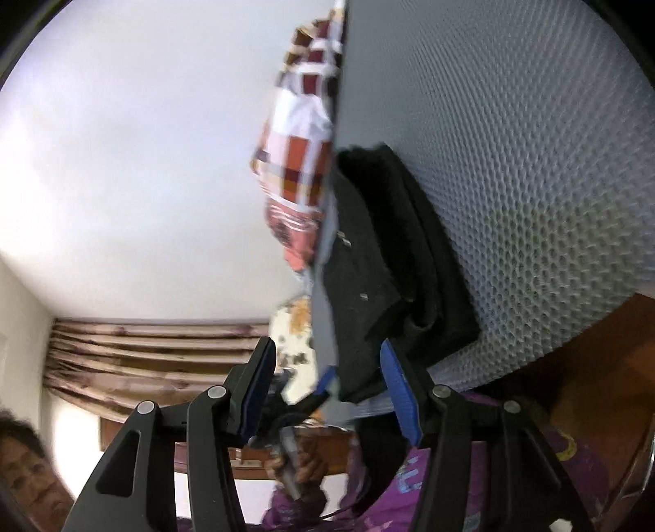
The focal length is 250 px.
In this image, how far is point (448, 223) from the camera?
0.479ft

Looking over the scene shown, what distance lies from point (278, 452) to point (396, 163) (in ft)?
1.35

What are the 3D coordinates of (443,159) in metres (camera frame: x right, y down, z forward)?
(0.076, -0.077, 0.141)

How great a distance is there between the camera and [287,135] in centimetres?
49.1

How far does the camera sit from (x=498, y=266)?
0.346 ft

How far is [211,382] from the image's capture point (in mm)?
1259

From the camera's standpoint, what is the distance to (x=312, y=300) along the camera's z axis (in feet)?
3.04

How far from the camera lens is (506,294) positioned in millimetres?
100

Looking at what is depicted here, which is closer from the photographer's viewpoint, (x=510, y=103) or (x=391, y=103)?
(x=510, y=103)

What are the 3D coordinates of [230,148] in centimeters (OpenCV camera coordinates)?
(-29.2, -38.4, 64.1)

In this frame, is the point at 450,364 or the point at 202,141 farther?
the point at 202,141

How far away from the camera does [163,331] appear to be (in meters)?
1.33

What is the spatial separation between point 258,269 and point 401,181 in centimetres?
102.8

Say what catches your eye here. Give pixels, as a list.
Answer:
- mat (532, 164)
- pants (389, 266)

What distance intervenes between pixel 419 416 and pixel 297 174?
1.853 ft

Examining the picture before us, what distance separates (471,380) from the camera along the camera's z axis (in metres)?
0.12

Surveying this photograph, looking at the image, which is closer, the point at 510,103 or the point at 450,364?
the point at 510,103

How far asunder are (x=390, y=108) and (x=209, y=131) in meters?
0.61
